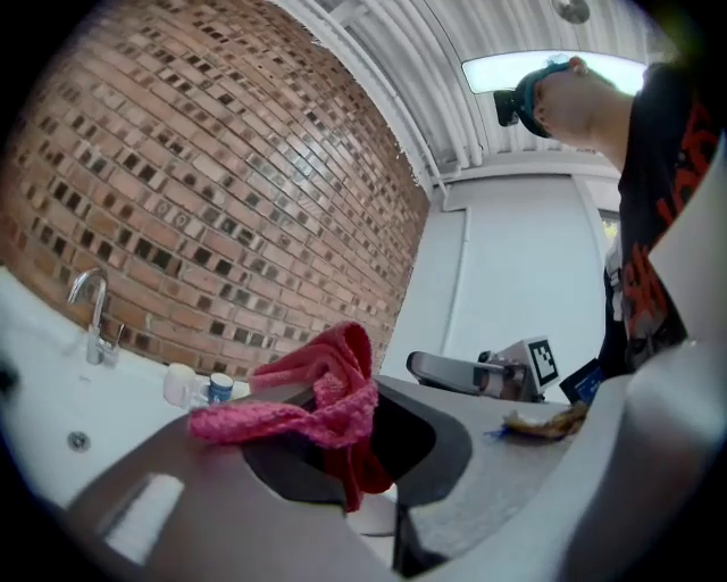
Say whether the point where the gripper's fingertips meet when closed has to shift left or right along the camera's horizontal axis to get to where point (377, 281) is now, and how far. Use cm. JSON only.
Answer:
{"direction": "right", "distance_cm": 5.6}

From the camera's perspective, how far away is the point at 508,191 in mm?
1042

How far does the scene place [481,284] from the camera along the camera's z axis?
37.85 inches

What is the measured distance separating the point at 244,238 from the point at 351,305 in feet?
1.856

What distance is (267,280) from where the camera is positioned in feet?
1.811

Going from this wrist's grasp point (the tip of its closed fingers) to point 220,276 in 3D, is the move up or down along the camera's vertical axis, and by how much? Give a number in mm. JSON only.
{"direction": "up", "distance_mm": 95}

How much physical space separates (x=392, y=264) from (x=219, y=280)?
3.024ft

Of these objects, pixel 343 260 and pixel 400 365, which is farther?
pixel 400 365

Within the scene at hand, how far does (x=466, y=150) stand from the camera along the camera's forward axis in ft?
3.334

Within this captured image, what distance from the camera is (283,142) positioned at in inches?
19.35

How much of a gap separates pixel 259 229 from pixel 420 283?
1065 mm

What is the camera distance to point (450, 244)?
47.39 inches

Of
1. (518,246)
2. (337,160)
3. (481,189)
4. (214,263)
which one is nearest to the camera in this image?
(214,263)

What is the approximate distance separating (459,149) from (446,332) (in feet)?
4.449

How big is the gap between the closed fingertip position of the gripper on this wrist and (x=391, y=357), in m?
1.120

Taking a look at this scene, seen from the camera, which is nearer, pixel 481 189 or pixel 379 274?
pixel 379 274

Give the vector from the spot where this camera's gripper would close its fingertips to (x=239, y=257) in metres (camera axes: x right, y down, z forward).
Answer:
(-0.414, -0.158, 0.360)

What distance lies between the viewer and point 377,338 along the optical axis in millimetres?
1083

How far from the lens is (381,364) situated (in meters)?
1.149

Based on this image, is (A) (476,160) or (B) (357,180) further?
(A) (476,160)

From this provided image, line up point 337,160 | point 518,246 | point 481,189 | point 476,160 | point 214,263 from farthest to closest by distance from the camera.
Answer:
point 481,189 → point 476,160 → point 518,246 → point 337,160 → point 214,263

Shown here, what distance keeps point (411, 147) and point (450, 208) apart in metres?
0.609

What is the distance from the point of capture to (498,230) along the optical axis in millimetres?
1006

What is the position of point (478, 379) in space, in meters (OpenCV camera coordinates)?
(0.110, 0.088, 0.141)

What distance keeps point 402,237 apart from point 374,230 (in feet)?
1.017

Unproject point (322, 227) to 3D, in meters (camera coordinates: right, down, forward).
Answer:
(-0.188, -0.263, 0.688)

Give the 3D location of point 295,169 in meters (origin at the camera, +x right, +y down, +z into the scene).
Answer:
(-0.272, -0.463, 0.555)
